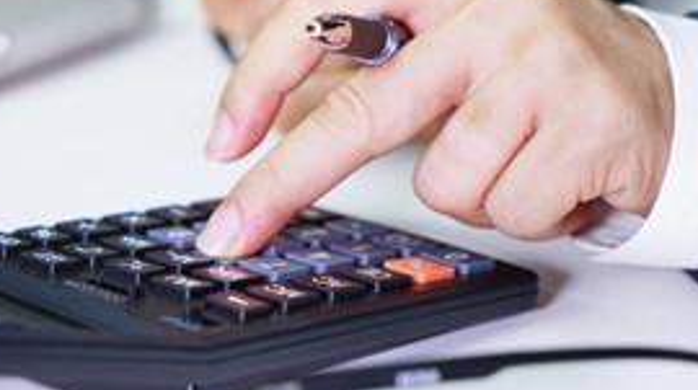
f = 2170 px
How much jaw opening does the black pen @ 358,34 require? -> 1.2 centimeters
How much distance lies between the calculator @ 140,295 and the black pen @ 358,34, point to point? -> 10.4 centimeters
